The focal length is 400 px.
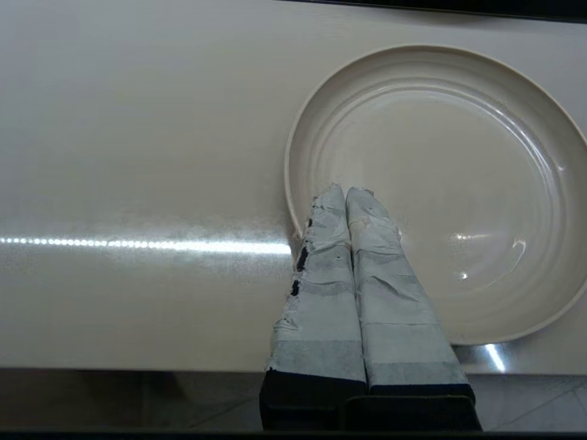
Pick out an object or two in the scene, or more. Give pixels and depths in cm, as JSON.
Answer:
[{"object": "plate", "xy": [446, 189], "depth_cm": 26.9}]

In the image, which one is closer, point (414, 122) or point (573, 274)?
point (573, 274)

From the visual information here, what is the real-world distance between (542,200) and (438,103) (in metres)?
0.103

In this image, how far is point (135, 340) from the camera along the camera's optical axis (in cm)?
22.3

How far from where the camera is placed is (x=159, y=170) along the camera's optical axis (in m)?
0.259

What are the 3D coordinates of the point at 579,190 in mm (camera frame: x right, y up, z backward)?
(197, 20, -261)

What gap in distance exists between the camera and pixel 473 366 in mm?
230

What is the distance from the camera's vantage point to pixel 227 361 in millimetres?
222

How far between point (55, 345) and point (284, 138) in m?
0.184

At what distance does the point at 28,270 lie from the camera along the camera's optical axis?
23.3 cm

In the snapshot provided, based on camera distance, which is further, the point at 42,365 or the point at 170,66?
the point at 170,66

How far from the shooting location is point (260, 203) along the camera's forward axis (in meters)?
0.256

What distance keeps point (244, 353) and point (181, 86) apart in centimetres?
18.7

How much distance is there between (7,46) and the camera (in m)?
0.284

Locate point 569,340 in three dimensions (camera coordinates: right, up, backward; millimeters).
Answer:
(175, -76, -239)

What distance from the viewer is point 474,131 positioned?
0.288m

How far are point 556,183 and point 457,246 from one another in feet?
0.313
